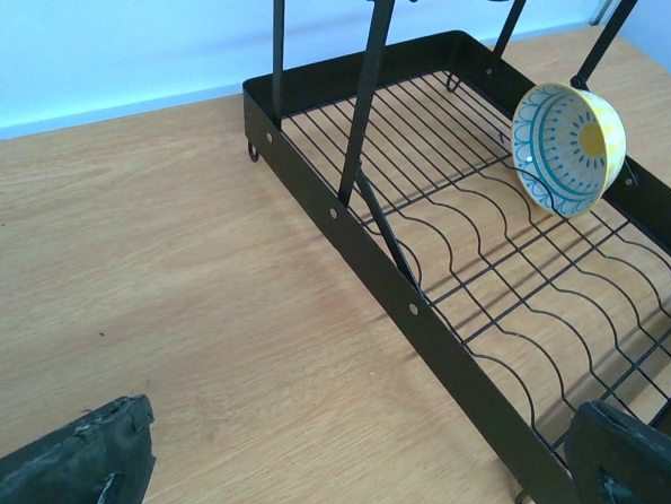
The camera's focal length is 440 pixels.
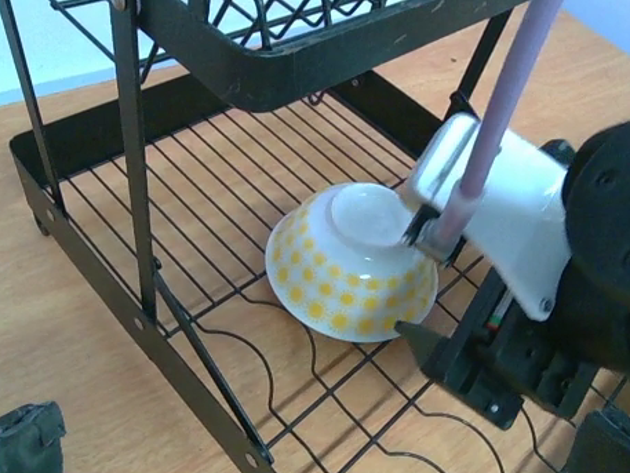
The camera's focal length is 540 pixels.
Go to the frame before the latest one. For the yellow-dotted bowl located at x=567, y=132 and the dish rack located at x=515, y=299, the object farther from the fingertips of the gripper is the yellow-dotted bowl.
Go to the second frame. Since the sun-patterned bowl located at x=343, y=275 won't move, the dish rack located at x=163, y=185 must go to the right in the image to meet it.
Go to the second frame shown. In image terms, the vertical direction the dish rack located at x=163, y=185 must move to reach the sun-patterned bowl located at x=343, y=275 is down.
